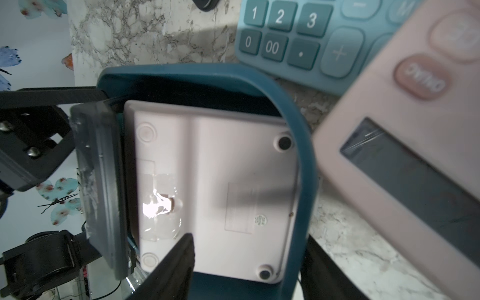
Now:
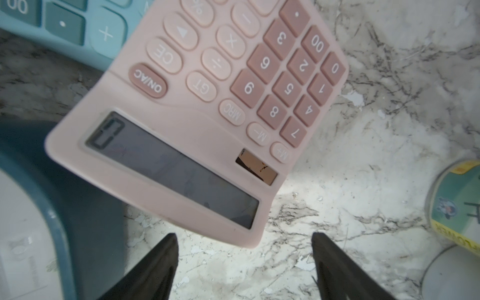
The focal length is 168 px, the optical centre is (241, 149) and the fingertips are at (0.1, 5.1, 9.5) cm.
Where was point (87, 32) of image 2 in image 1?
[319, 56]
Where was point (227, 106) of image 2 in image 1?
out of view
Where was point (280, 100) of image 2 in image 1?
out of view
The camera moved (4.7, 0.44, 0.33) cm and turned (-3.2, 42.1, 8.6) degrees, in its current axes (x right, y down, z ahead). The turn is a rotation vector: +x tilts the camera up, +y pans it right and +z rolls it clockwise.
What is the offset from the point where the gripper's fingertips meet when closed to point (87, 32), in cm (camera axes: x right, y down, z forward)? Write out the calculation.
Same point in image 1: (319, 56)
Lens distortion: small
Corrected for the turn = (319, 56) rotated by (3.2, -42.1, -8.6) degrees = (174, 44)
Shift in x = 174 − 87 = 87 px
Pixels from centre = 174 − 241 = -67 px
Depth = (focal length × move right − pixels from centre × move ahead) / shift = (168 × 4.7 − (-67) × 0.33) / 87 = (789.6 − (-22.11)) / 87 = 811.71 / 87 = 9.3 cm
Right of the camera ≈ -8.6 cm
Down from the camera ≈ -6.1 cm
Offset = (right, down, depth) − fingertips = (-8.6, -6.1, 9.3) − (0.1, 5.1, 9.5) = (-8.7, -11.2, -0.2) cm
Is that point where the fingertips would close? no
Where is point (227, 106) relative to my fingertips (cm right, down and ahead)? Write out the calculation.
Same point in image 1: out of view, so can't triangulate
Depth by eye ≈ 8.8 cm
Right of the camera ≈ -0.7 cm
Down from the camera ≈ -2.1 cm
Offset = (right, down, depth) − fingertips = (-0.7, -2.1, 8.8) − (0.1, 5.1, 9.5) = (-0.8, -7.2, -0.7) cm
Is that point where the fingertips would close? no
